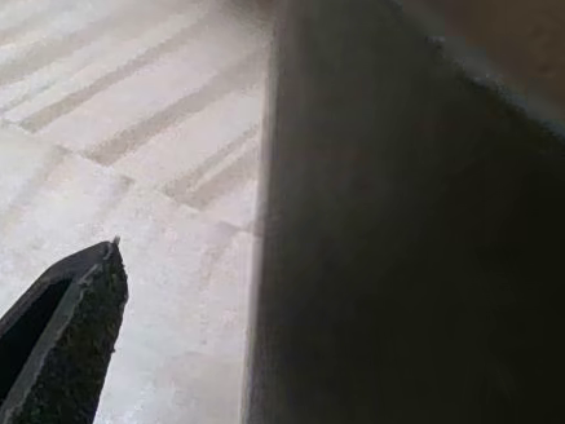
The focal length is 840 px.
**Question:** Could you estimate how far the spot at (208, 281) is from the camera?
Options: 4.4 cm | 9.2 cm | 19.0 cm | 2.1 cm
**Answer:** 19.0 cm

**Question:** Estimate the camera's range to the spot at (115, 186).
Options: 34.3 cm | 56.1 cm | 21.0 cm
**Answer:** 21.0 cm

**Question:** What depth does the camera see the spot at (48, 3) at?
Options: 26.6 cm | 12.4 cm
**Answer:** 26.6 cm

**Question:** what is distance of the spot at (142, 265) to the camera
Options: 12.7 cm | 28.8 cm | 19.1 cm
**Answer:** 19.1 cm

**Question:** How far away does the spot at (208, 292) sit from the point where this was shot?
Options: 18.8 cm | 6.9 cm | 31.0 cm | 11.4 cm
**Answer:** 18.8 cm

